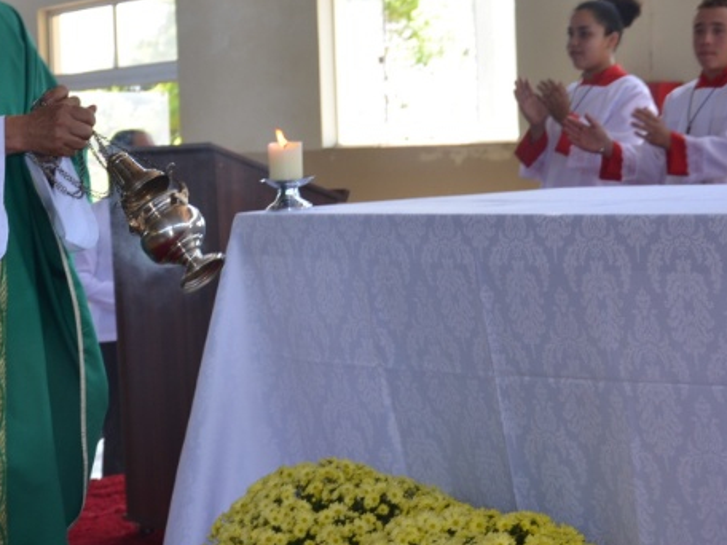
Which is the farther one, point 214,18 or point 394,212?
point 214,18

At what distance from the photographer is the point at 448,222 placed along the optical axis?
2395mm

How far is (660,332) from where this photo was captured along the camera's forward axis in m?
2.06

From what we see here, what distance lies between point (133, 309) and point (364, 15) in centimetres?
540

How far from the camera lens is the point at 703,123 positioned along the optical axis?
16.7 feet

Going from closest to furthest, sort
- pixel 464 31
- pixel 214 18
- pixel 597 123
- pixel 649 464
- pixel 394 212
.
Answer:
pixel 649 464, pixel 394 212, pixel 597 123, pixel 464 31, pixel 214 18

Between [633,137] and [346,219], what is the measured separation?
3.13m

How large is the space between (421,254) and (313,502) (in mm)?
434

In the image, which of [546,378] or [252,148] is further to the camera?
[252,148]

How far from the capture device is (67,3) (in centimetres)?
1116

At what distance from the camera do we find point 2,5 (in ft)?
9.03

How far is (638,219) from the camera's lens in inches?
82.7

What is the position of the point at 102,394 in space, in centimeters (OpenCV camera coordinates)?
(-48, 23, 277)

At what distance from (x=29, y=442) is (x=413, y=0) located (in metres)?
6.27

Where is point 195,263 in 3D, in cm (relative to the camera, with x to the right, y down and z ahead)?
(-27, -1, 245)

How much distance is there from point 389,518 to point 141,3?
871 centimetres

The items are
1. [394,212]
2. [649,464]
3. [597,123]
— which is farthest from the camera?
[597,123]

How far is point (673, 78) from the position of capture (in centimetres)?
700

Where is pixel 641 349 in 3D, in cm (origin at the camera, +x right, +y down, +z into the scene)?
(38, 10, 209)

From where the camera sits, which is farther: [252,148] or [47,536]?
[252,148]

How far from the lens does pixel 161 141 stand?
10.6 meters

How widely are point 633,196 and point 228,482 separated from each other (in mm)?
885

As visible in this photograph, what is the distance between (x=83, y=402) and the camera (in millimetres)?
2706
